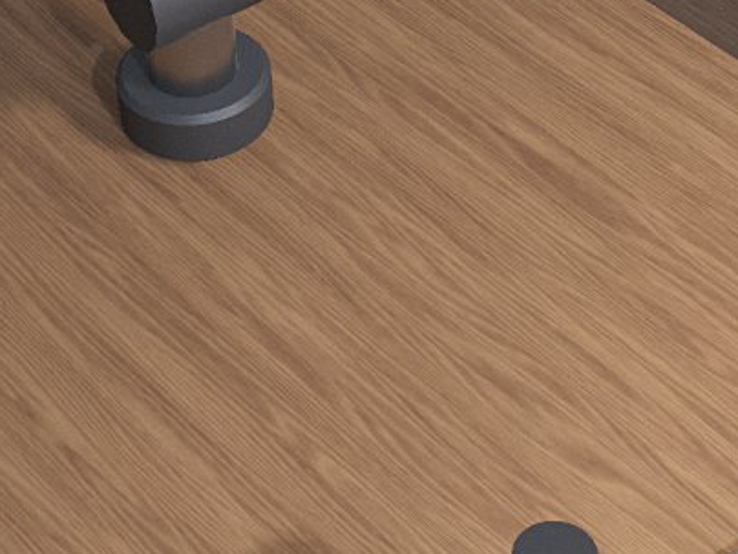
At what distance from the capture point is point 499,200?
4.063 feet

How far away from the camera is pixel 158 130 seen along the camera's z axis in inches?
49.22

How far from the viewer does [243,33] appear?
1291 mm

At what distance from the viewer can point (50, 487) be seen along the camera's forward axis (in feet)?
3.615

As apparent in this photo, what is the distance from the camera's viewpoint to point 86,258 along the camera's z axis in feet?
3.985
